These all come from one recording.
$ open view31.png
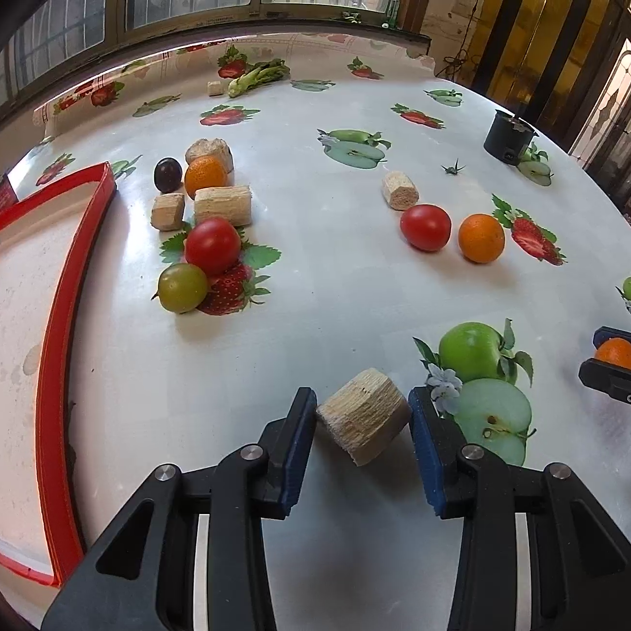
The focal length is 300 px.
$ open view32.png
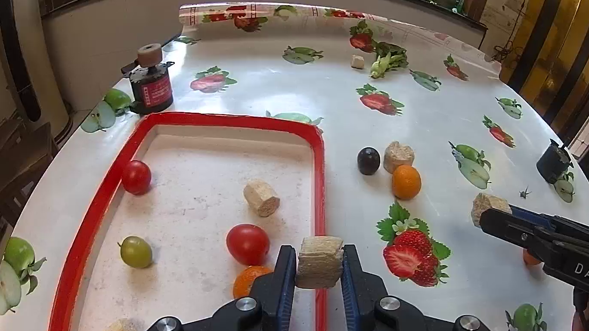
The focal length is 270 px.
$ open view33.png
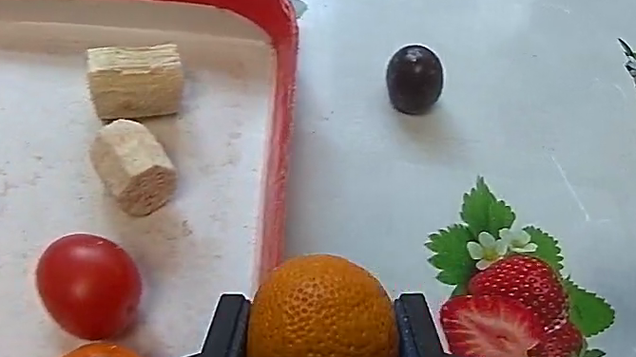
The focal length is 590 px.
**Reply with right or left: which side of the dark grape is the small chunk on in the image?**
Left.

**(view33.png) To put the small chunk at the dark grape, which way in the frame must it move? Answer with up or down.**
Up.

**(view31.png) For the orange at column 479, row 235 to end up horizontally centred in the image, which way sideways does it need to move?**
Left.

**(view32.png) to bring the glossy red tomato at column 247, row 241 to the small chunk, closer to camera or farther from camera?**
Closer.

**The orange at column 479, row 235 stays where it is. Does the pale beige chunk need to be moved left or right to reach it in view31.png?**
Right.

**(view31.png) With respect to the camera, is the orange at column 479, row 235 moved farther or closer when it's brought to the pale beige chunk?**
Closer.

